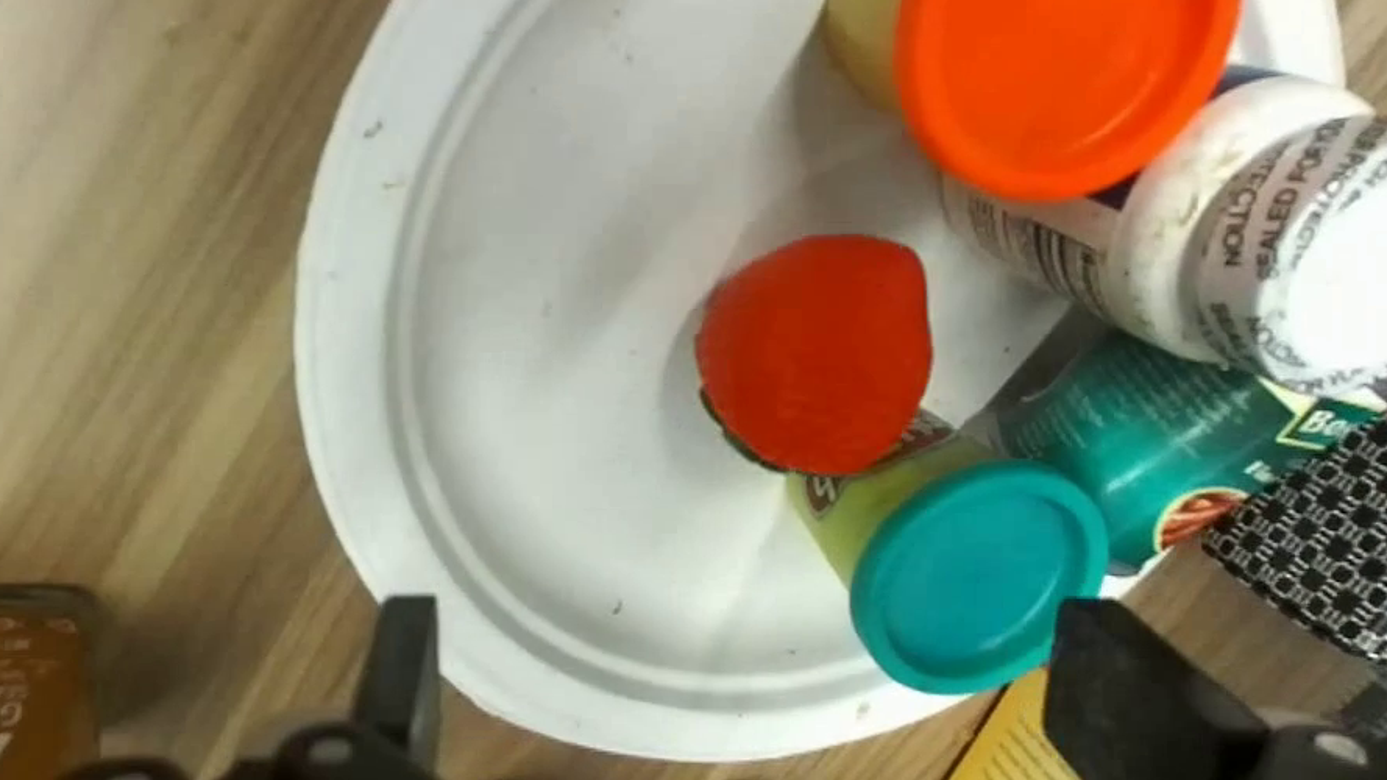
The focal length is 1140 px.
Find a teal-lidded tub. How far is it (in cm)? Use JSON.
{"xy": [980, 574], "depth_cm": 21.7}
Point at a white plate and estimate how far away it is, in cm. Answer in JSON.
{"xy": [559, 364], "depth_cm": 23.6}
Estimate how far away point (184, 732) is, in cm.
26.5
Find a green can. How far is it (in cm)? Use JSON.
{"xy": [1169, 432], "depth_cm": 22.1}
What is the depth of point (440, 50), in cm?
18.5
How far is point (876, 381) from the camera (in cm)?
19.8
